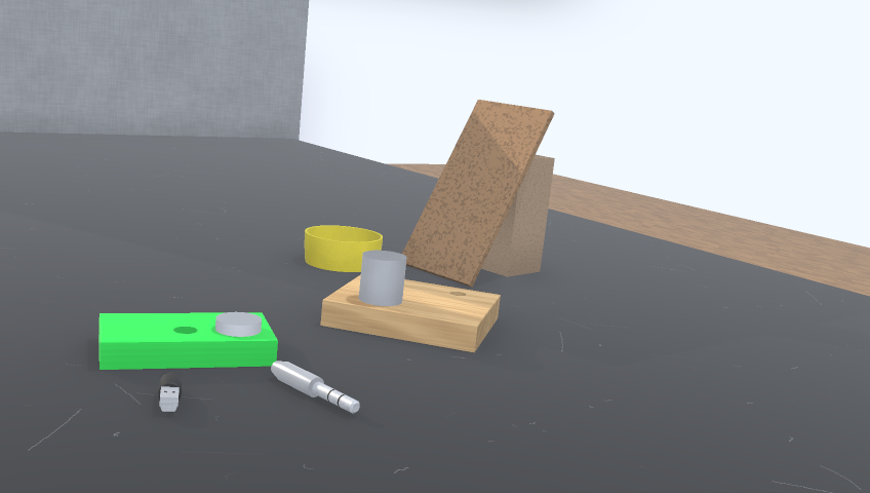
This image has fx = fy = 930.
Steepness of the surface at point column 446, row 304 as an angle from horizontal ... 0 deg
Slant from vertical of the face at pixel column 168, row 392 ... 87 deg
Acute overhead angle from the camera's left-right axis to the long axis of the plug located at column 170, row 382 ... 76 deg
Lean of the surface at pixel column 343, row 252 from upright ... 3 deg
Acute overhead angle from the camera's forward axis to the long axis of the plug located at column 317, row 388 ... 47 deg
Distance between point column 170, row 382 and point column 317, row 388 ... 0.069 meters
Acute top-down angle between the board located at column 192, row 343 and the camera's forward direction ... 69 deg
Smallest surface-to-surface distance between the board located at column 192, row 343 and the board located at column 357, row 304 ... 0.045 meters
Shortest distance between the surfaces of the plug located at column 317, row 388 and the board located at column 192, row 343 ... 0.014 meters
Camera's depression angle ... 12 deg
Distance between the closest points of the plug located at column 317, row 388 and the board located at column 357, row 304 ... 0.092 meters
